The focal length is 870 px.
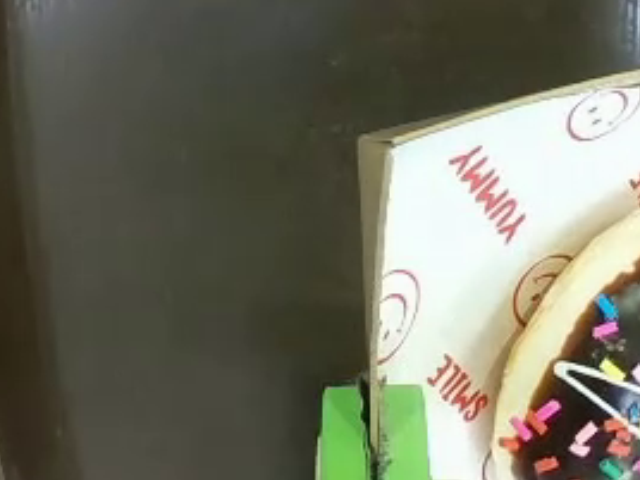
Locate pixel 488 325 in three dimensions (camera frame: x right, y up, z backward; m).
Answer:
(0.030, -0.016, -0.154)

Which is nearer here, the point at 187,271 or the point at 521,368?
the point at 521,368

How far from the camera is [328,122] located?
290mm

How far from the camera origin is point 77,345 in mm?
333

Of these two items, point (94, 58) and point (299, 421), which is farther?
point (299, 421)

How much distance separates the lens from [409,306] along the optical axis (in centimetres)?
14.6

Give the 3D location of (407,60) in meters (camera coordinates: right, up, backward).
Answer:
(0.028, 0.059, -0.279)

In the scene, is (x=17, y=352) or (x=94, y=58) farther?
(x=17, y=352)

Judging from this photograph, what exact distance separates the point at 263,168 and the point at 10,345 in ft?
0.411

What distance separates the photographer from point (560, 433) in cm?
15.5

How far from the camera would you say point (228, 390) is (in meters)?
0.333

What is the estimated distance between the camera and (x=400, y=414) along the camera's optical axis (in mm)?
135

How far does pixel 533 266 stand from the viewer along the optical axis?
5.95 inches

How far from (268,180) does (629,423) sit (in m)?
0.173

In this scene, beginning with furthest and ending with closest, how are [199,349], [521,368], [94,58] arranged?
[199,349]
[94,58]
[521,368]

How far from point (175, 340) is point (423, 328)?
0.194m

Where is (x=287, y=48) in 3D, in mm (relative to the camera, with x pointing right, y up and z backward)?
(-11, 63, -282)

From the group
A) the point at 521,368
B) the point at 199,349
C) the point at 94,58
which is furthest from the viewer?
the point at 199,349

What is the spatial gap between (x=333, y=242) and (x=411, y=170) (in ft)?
0.558

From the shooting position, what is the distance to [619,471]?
0.158m

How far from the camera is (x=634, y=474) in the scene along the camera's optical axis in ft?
0.521

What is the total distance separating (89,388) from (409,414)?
0.234m

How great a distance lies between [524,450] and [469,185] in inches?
2.13
